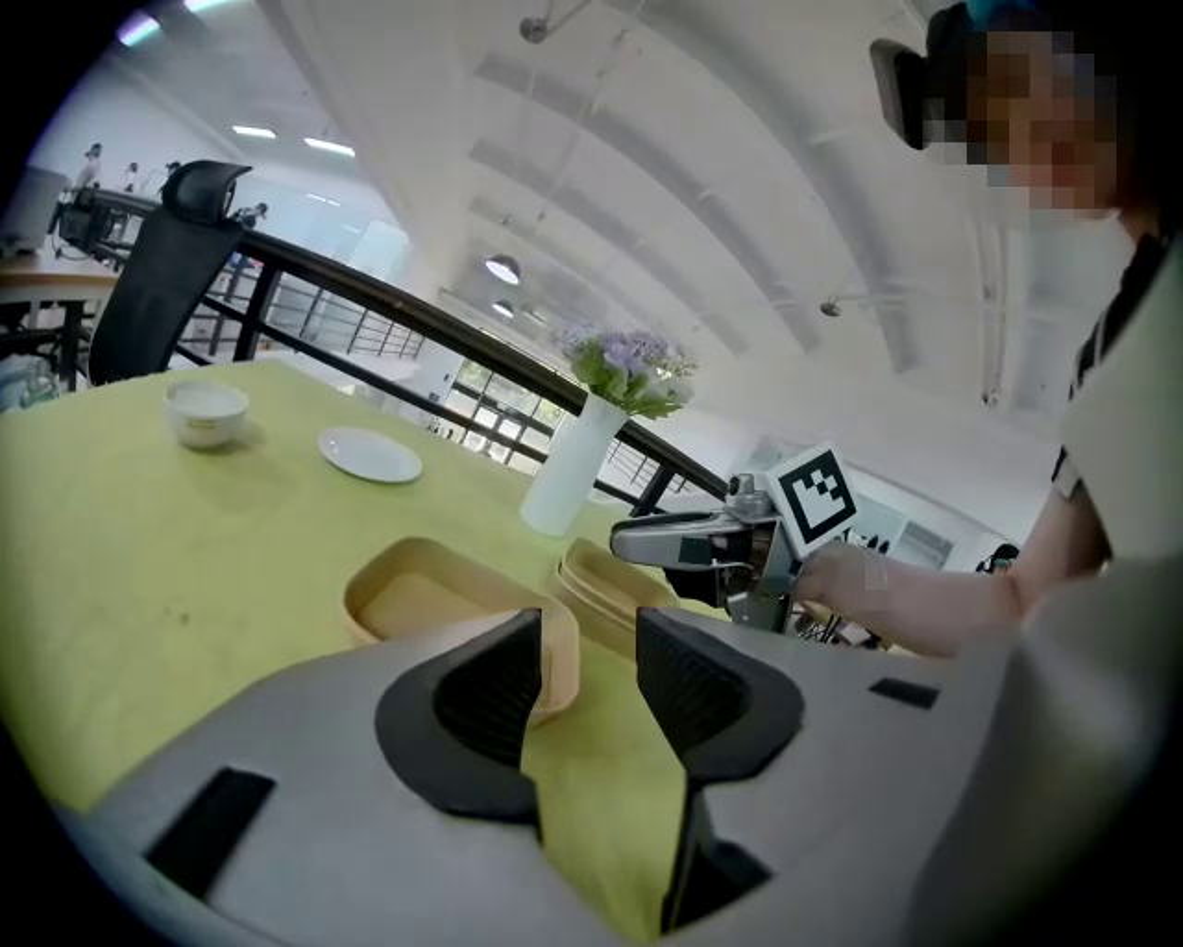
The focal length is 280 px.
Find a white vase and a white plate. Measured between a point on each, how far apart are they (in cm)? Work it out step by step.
White vase: pixel (561, 489), depth ≈ 43.8 cm
White plate: pixel (366, 455), depth ≈ 33.0 cm
Gap in the image plane ≈ 27.3 cm
Depth gap = 43.8 - 33.0 = 10.8 cm
Straight-line distance = √(gap in the image plane² + depth gap²) = √(27.3² + 10.8²) = 29.4 cm
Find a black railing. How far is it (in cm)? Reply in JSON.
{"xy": [400, 313], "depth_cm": 55.3}
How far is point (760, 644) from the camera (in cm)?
6.7
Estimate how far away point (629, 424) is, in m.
0.85
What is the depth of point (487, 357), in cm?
65.6
